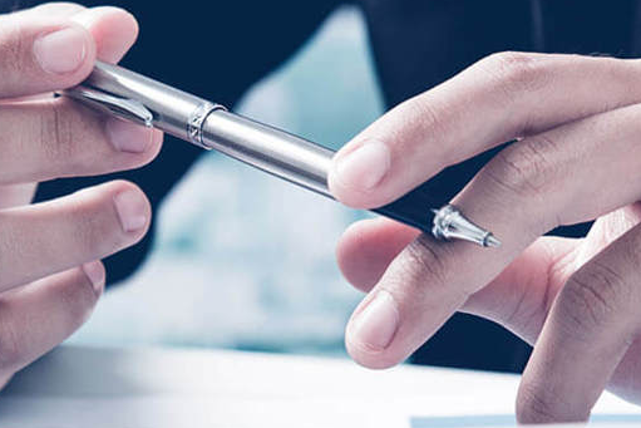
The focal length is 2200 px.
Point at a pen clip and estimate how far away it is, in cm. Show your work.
Pixel: (113, 103)
Opposite edges: (70, 88), (154, 119)
Size in pixels = sqrt((154 - 70)^2 + (119 - 88)^2) = 90 px
Physical size ≈ 2.4 cm
Depth = focal length * physical size / size in pixels = 2200 * 2.4 / 90 = 58.7 cm
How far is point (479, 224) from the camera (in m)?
0.559
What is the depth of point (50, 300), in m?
0.653
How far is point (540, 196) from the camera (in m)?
0.559
